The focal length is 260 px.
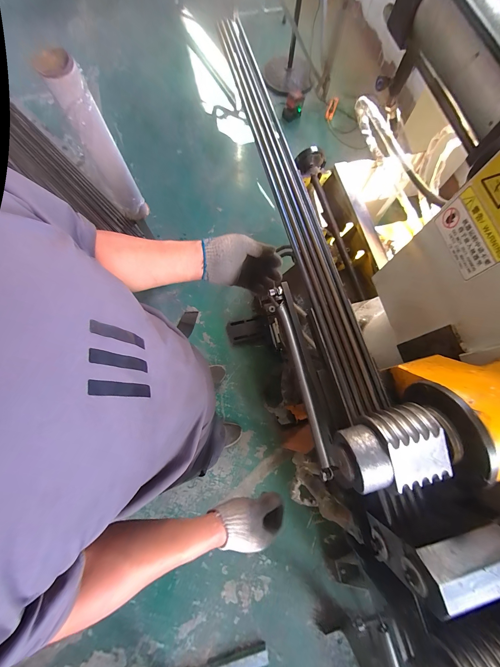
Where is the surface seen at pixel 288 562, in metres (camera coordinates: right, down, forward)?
(0.192, 1.151, 1.310)

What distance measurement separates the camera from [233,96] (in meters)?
1.961

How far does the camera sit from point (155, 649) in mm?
1201

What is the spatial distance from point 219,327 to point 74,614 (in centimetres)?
131.4

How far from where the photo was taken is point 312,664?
3.981 feet

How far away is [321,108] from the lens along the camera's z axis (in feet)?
6.287

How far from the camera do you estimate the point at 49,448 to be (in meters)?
0.184

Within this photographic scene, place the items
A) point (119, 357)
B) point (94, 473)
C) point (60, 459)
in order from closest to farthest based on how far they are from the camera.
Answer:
point (60, 459) < point (94, 473) < point (119, 357)

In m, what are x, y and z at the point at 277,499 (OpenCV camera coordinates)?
(0.055, 0.332, 0.521)

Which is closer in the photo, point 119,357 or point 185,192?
point 119,357

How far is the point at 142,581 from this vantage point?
0.378 m

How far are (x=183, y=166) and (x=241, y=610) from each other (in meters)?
2.635

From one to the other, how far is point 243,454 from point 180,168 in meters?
1.922

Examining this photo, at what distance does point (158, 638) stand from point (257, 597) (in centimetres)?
48.4

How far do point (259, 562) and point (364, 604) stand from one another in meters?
0.509

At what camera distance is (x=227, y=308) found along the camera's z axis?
1582 millimetres

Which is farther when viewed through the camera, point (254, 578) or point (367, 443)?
point (254, 578)

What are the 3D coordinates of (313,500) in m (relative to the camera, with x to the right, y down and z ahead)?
(0.272, 0.715, 1.116)

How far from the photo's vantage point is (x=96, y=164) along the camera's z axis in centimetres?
83.4

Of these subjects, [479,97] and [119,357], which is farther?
[479,97]

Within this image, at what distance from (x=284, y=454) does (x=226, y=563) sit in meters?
0.598

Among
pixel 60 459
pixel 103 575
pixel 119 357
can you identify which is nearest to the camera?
pixel 60 459

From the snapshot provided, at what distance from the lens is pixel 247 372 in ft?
5.038
